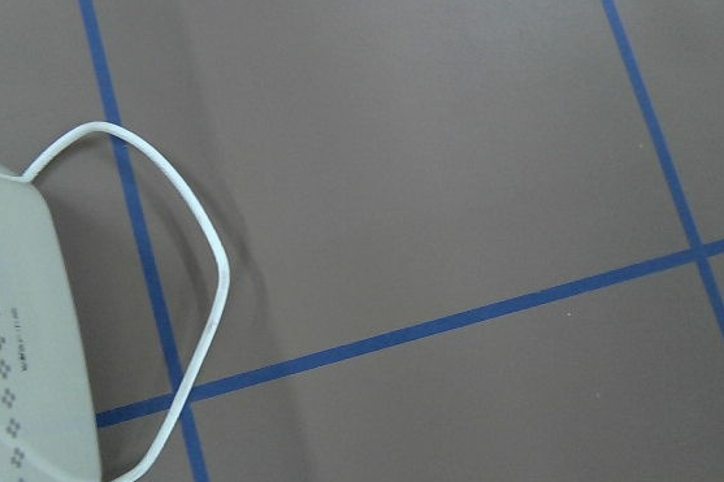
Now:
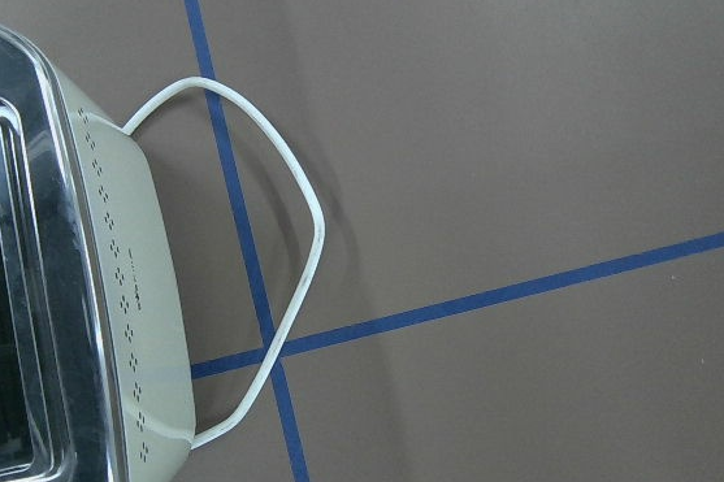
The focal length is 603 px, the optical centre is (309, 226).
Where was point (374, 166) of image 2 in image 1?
[282, 209]
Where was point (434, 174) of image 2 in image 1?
[340, 216]
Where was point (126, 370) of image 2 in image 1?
[3, 438]
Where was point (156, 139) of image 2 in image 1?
[60, 183]
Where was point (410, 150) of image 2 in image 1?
[316, 192]
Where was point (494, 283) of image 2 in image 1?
[399, 322]
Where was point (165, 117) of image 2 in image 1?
[70, 161]
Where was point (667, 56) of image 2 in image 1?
[559, 101]
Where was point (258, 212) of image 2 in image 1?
[165, 256]
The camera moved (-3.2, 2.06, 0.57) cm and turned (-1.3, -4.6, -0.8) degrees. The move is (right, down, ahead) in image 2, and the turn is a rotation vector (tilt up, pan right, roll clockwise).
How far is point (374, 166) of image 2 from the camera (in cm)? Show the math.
In image 1: (282, 209)
Lens distortion: small
Without the rotation = (282, 209) rotated by (1.3, 4.6, 0.8) degrees = (331, 195)
Shift in x = 331 − 374 = -43 px
Pixels from centre = 331 − 309 = 22 px
Depth = (focal length × move right − pixels from centre × move ahead) / shift = (603 × (-3.2) − 22 × 0.57) / (-43) = (-1929.6 − 12.54) / (-43) = -1942.14 / (-43) = 45.2 cm
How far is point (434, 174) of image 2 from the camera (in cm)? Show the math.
In image 1: (340, 216)
Lens distortion: small
Without the rotation = (340, 216) rotated by (1.3, 4.6, 0.8) degrees = (389, 203)
Shift in x = 389 − 434 = -45 px
Pixels from centre = 389 − 309 = 80 px
Depth = (focal length × move right − pixels from centre × move ahead) / shift = (603 × (-3.2) − 80 × 0.57) / (-45) = (-1929.6 − 45.6) / (-45) = -1975.2 / (-45) = 43.9 cm
